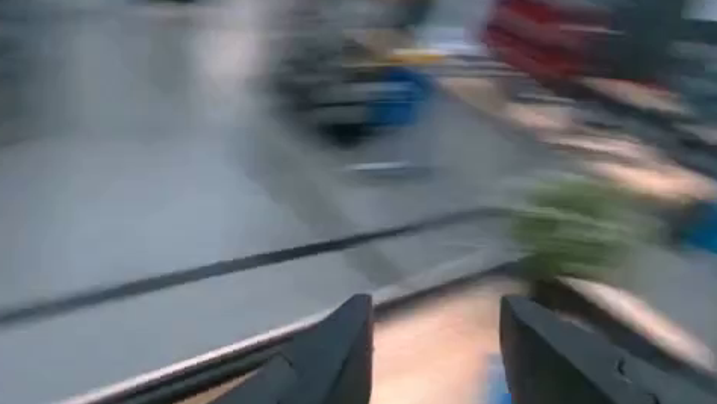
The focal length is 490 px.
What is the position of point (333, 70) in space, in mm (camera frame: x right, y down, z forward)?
(-150, -826, 3175)

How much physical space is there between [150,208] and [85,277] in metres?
0.49

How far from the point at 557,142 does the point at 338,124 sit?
1570 millimetres

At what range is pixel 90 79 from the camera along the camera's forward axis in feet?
9.88

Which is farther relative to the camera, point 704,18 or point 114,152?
point 704,18

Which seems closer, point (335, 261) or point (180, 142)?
point (335, 261)

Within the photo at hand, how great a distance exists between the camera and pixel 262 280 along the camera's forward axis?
189.8 cm

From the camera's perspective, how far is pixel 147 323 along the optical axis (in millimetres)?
1576

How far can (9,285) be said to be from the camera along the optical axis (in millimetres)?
1567

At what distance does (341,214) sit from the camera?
2511 millimetres

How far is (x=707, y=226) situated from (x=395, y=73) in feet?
6.43

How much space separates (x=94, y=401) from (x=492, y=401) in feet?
1.28

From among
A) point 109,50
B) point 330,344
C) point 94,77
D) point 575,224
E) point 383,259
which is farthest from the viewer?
point 109,50

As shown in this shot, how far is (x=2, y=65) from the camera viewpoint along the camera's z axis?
2.65m

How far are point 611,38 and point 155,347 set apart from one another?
4072 mm

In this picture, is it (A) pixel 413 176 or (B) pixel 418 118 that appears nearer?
(A) pixel 413 176

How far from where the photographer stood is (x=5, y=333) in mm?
1414

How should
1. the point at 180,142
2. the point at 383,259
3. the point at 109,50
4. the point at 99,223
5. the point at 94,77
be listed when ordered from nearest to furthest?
1. the point at 99,223
2. the point at 383,259
3. the point at 180,142
4. the point at 94,77
5. the point at 109,50

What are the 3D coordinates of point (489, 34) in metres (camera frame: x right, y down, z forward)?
(1.192, -1.515, 4.452)

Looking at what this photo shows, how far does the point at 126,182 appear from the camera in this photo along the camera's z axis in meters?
2.22

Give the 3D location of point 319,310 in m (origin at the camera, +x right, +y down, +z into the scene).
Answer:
(-0.142, 0.411, 1.836)

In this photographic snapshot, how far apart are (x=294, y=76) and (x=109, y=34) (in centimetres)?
140.1

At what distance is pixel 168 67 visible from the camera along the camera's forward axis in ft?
11.61
